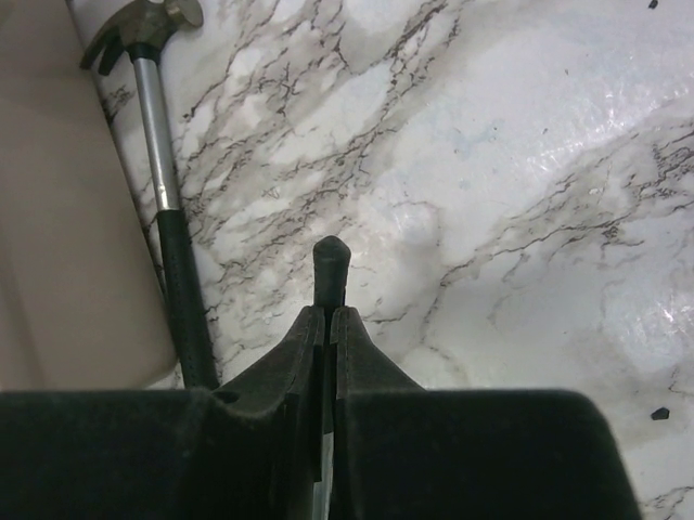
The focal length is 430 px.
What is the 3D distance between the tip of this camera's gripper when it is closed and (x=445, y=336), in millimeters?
73

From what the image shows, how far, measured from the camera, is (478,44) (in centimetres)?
18.3

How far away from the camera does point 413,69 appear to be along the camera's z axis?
0.194 metres

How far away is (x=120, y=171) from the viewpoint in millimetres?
258

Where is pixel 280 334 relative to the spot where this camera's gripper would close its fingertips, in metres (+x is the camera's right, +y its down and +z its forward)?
(-0.032, 0.020, 0.085)

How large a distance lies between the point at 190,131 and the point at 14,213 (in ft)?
0.321

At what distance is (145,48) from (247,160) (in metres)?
0.088

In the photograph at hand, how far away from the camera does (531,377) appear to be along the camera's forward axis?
187 millimetres

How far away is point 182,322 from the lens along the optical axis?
0.243 meters

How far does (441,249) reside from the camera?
0.646 feet

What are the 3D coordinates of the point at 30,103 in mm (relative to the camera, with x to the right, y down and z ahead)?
(-160, -80, 211)

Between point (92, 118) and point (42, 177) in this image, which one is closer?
point (42, 177)

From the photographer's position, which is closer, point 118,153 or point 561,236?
point 561,236

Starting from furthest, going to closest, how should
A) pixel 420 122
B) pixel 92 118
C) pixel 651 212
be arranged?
pixel 92 118 > pixel 420 122 > pixel 651 212

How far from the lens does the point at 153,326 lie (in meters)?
0.238

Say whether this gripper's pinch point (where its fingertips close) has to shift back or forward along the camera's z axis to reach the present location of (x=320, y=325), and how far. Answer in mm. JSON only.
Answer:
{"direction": "back", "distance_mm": 27}

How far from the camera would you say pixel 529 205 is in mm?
181

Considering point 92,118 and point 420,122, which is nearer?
point 420,122

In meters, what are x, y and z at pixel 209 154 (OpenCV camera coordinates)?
(-0.080, -0.062, 0.242)

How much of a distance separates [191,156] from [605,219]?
21.4 centimetres

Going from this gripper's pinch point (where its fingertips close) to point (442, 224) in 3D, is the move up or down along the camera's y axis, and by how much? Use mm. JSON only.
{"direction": "up", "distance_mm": 37}

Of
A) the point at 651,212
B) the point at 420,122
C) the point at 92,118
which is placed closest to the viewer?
the point at 651,212

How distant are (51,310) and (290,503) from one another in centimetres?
17.6

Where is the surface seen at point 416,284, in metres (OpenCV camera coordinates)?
(0.032, 0.010, 0.203)

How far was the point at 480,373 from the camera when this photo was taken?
0.195 meters

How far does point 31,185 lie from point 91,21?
137 mm

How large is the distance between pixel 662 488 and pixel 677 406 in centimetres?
3.5
